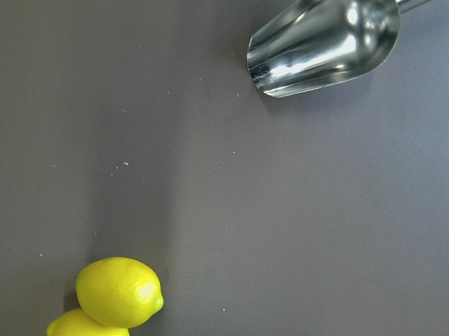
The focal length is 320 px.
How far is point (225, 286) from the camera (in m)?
0.368
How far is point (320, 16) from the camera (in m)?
0.322
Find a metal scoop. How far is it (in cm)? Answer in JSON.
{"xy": [321, 43], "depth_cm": 32.7}
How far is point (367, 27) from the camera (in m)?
0.323
